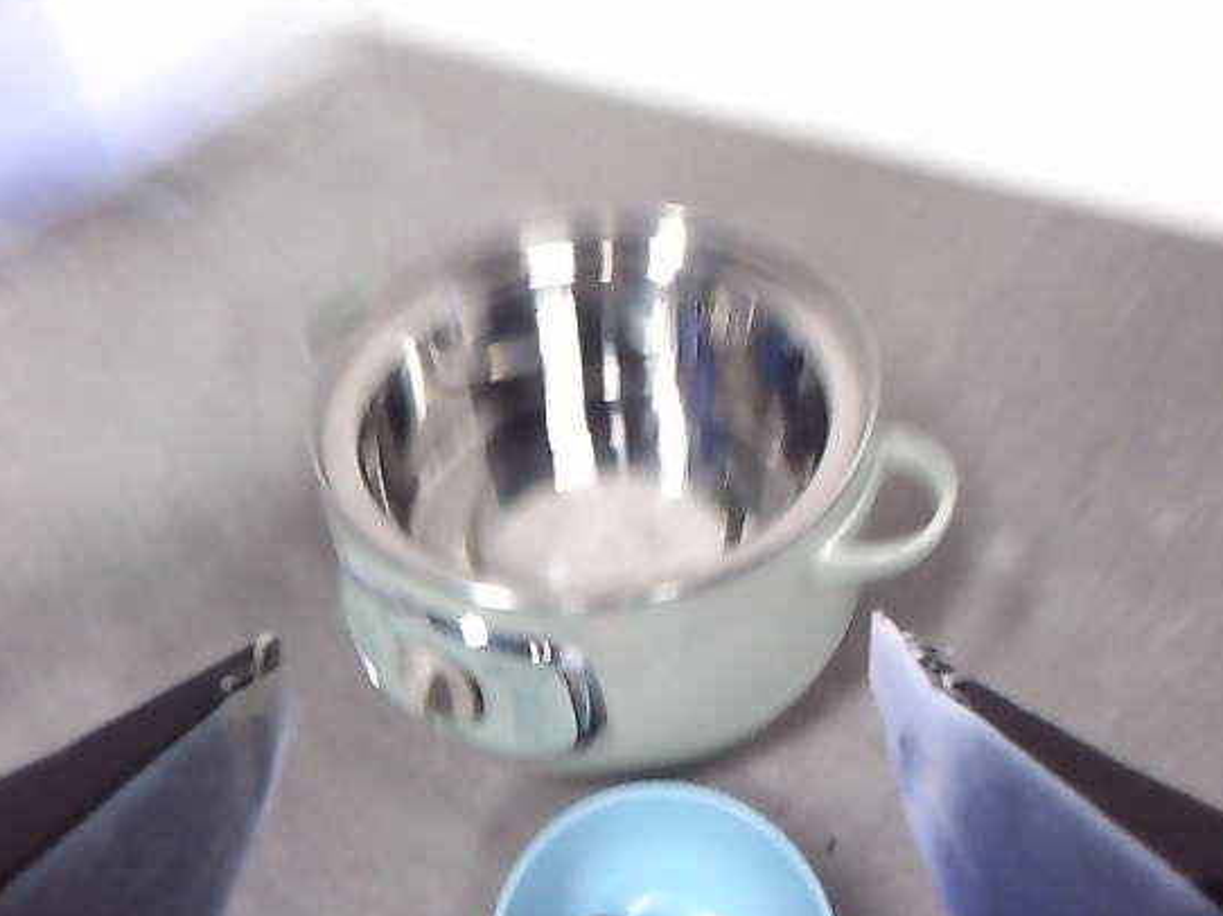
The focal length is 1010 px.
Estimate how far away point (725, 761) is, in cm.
45.1
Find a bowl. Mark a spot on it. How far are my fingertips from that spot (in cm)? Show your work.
Where the fingertips would meet: pixel (588, 664), depth ≈ 13.4 cm
Bowl: pixel (754, 901), depth ≈ 38.6 cm
Forward = object depth - fingertip depth = 38.6 - 13.4 = 25.2 cm
Right of the fingertips ≈ 6.3 cm
Down from the fingertips ≈ 13.8 cm
Straight-line distance = sqrt(forward^2 + right^2 + down^2) = sqrt(25.2^2 + 6.3^2 + 13.8^2) = 29.4 cm
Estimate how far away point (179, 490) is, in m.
0.602
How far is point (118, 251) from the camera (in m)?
0.788
